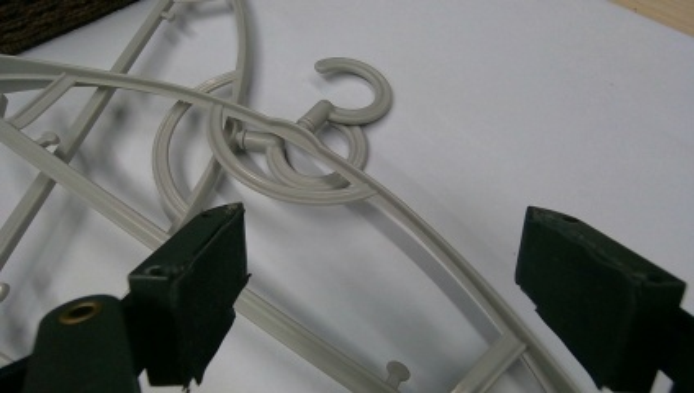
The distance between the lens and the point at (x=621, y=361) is 6.6cm.
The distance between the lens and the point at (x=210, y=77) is 27.6cm.
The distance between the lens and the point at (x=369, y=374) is 16.9cm.
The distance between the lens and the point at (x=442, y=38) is 28.8cm.
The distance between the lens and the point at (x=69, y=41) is 30.5cm.
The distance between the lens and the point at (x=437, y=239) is 19.7cm.
